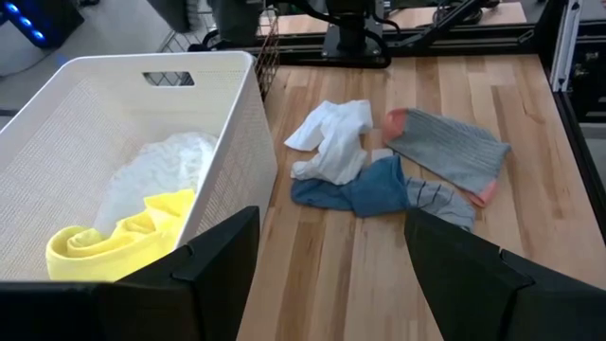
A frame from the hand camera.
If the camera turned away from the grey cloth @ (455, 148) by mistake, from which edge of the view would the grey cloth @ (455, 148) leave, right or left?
right
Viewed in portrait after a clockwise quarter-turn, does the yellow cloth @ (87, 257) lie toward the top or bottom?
top
